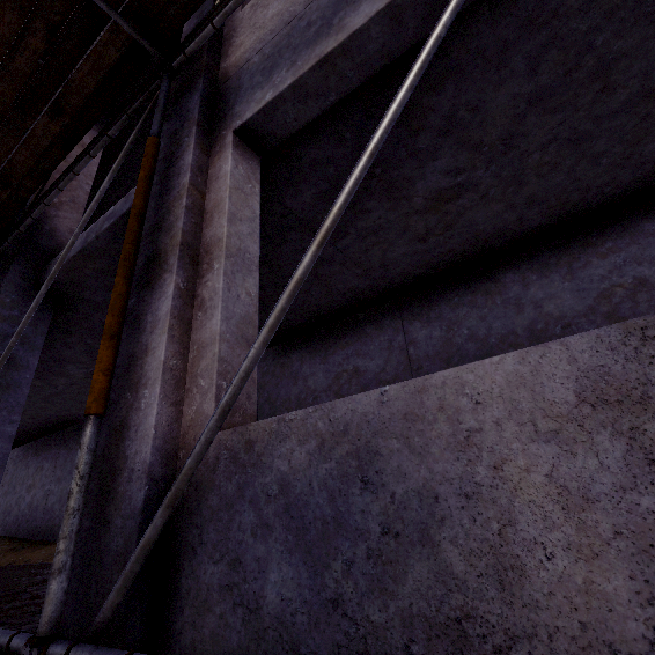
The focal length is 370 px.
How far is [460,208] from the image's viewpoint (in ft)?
14.3

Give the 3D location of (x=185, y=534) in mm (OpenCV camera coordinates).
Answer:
(-622, 905, 1696)

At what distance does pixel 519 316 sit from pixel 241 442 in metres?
4.47

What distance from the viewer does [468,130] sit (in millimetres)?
3391

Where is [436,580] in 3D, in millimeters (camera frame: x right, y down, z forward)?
(303, 694, 1045)

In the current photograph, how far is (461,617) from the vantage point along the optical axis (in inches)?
38.8

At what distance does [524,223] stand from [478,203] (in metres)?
0.89

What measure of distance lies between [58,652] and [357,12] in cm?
344

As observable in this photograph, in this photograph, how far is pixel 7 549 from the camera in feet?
33.1

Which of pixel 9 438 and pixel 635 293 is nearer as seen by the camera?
pixel 635 293

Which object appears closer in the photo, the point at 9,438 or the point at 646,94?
the point at 646,94

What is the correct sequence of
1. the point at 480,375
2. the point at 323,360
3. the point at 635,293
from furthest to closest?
the point at 323,360 > the point at 635,293 > the point at 480,375

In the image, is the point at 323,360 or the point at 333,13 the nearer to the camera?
the point at 333,13

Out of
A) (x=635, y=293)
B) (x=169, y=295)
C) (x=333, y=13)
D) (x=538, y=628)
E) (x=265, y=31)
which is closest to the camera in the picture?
(x=538, y=628)

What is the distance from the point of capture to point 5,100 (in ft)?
11.2

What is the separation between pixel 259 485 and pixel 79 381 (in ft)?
29.0

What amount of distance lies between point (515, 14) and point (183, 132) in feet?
8.67

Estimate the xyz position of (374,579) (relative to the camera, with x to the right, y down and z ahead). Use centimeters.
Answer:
(14, 76, 115)

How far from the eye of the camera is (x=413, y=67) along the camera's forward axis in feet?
4.36

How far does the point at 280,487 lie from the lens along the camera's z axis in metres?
1.46

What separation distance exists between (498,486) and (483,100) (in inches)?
132

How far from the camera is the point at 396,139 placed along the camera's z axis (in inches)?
135

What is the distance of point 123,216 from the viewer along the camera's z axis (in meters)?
4.12
